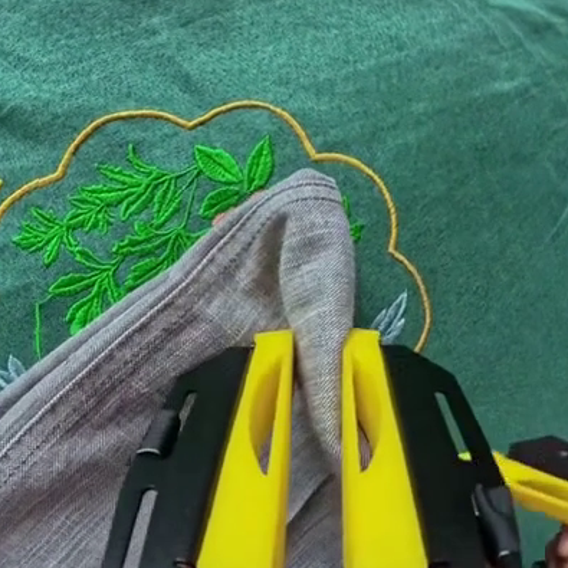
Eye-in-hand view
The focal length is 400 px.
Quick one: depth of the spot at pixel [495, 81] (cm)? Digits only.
32.2
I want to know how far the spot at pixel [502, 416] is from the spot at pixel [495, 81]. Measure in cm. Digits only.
30.4
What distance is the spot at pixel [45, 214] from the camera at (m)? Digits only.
0.203
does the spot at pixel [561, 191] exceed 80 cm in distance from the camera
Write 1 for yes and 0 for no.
0
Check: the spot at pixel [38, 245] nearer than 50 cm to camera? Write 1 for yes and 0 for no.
1
